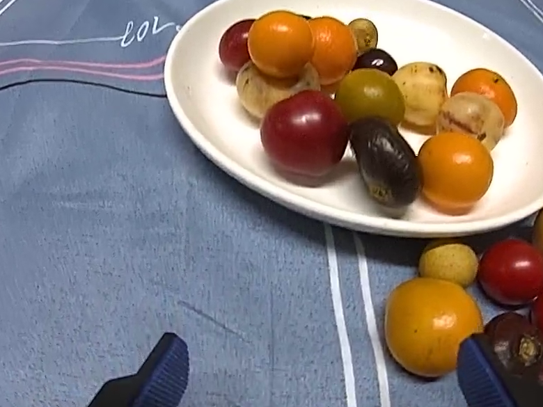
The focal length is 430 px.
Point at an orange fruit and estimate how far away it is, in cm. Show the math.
Location: (431, 315)
Endpoints: (399, 364), (456, 283)
Apparent span = sqrt((456 - 399)**2 + (364 - 283)**2) = 99 px
Real span ~ 3.6 cm
Depth = focal length * real span / apparent span = 430 * 3.6 / 99 = 15.6 cm
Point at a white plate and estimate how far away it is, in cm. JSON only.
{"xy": [415, 29], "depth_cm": 31.9}
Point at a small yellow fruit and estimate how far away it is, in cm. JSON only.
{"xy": [450, 261], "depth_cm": 17.7}
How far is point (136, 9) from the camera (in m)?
0.31
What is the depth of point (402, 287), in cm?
15.9
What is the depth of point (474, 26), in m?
0.31
